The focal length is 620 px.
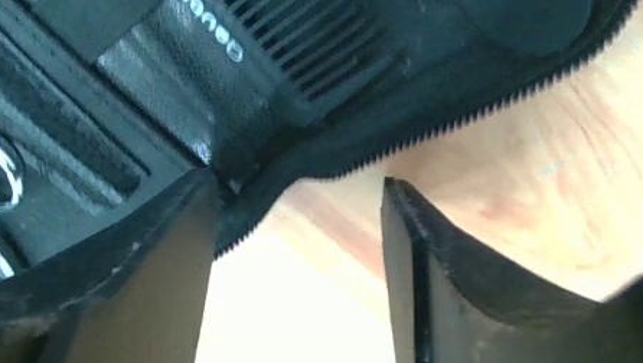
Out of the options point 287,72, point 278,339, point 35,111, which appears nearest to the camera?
point 287,72

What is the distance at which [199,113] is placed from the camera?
0.140 meters

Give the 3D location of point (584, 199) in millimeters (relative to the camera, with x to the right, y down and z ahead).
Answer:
(61, 4, 146)

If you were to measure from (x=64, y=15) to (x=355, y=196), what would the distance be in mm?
80

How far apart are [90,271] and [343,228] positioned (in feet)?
0.277

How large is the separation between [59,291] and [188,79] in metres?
0.066

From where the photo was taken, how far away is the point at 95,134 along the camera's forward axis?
0.488 feet

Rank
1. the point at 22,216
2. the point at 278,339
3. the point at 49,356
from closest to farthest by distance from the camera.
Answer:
the point at 49,356, the point at 22,216, the point at 278,339

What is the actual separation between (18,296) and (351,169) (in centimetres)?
7.0

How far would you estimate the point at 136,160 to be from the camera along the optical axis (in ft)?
0.500

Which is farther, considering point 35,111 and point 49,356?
point 35,111

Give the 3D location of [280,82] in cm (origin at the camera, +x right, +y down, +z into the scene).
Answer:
(-0.8, -2.1, 12.7)

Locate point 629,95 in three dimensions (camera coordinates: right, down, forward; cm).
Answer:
(6.5, -1.8, 12.8)

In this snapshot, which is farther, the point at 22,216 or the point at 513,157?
the point at 22,216

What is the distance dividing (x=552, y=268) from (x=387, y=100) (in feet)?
0.228

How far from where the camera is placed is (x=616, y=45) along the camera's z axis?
12.2cm

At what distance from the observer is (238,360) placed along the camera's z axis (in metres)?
0.204

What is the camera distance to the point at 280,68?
0.124 m

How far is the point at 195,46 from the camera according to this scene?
0.129 metres

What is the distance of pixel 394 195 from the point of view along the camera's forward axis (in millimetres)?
126

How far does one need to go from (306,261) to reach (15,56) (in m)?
0.090

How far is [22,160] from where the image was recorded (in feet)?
0.514

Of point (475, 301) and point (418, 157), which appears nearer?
point (475, 301)
